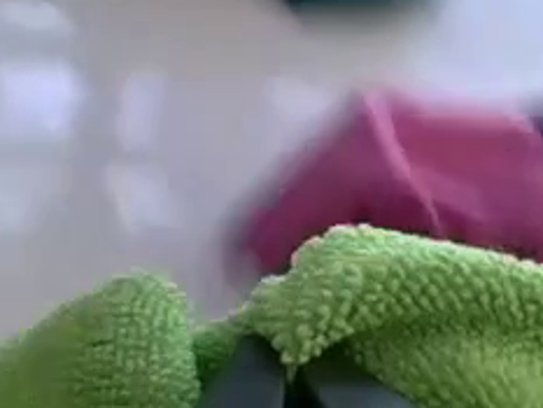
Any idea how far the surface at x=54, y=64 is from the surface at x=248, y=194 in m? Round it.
Between the surface at x=54, y=64 and the surface at x=248, y=194, the distance is 0.11 m.
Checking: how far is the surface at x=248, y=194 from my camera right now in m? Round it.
The surface at x=248, y=194 sits 0.33 m from the camera.
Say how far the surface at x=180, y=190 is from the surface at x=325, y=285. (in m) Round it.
The surface at x=325, y=285 lies at a distance from the surface at x=180, y=190 of about 0.22 m.
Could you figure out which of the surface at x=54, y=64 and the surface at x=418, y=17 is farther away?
Comparing the surface at x=54, y=64 with the surface at x=418, y=17, the object at greater depth is the surface at x=418, y=17.
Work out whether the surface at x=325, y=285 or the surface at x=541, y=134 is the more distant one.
Looking at the surface at x=325, y=285 and the surface at x=541, y=134, the one further back is the surface at x=541, y=134.
